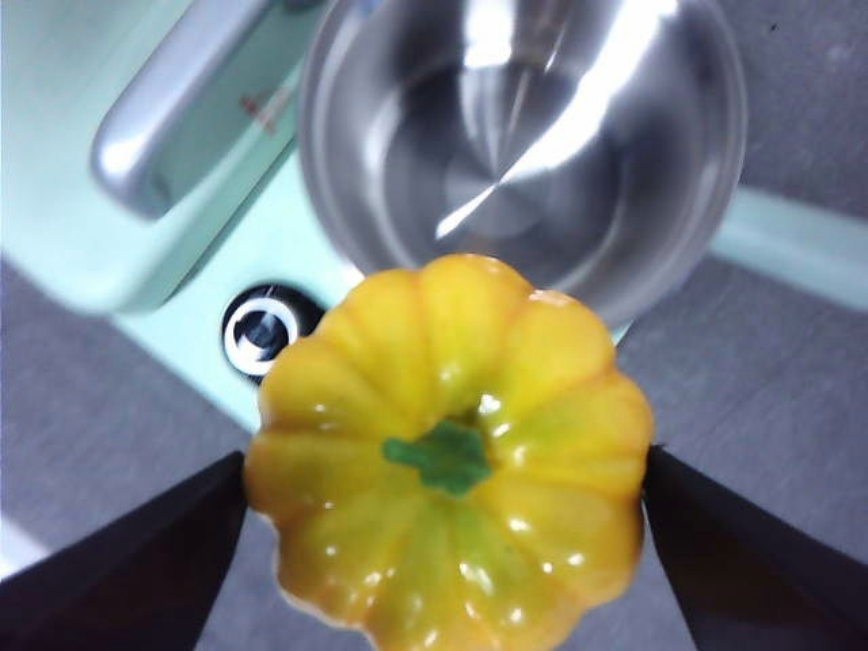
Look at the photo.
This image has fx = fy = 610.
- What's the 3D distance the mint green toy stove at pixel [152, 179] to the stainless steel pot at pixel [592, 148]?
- ~18.2 centimeters
